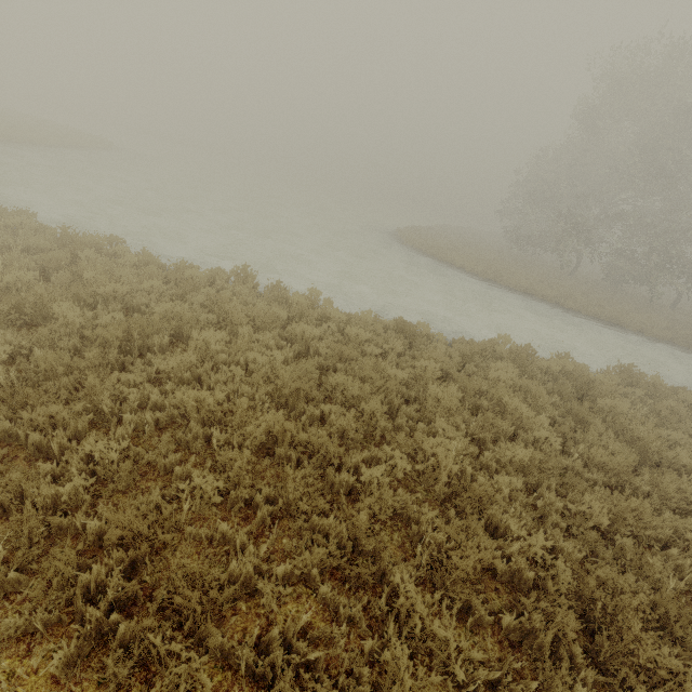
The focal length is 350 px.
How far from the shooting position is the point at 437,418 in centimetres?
619

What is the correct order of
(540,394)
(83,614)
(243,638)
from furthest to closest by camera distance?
(540,394) > (243,638) > (83,614)

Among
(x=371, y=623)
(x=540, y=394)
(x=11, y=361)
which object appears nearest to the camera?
(x=371, y=623)

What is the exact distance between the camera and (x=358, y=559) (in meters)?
3.79

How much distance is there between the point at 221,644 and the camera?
291 cm

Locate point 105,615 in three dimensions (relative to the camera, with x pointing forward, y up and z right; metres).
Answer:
(2.96, -2.30, -2.05)

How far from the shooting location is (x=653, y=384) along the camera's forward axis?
414 inches

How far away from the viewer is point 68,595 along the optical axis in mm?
3055

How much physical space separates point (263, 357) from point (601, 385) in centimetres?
850

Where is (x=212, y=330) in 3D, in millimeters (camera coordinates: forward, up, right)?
(6695, 303, -2584)

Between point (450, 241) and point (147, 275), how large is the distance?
26523 mm

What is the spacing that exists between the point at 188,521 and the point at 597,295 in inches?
1112

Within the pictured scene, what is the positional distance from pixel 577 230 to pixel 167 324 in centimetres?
2782

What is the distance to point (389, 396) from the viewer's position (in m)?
6.66

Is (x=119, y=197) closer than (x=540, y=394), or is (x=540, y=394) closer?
(x=540, y=394)

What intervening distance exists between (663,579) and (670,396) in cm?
863

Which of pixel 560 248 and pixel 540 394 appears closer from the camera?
pixel 540 394

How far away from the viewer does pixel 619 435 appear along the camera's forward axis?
7887 millimetres

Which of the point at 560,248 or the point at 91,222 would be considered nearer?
the point at 91,222

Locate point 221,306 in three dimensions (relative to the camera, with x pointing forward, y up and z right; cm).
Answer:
(793, 90, -286)

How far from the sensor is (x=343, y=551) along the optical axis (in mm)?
3895

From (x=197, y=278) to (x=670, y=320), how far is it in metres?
28.9

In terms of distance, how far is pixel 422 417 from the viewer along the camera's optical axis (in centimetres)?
664
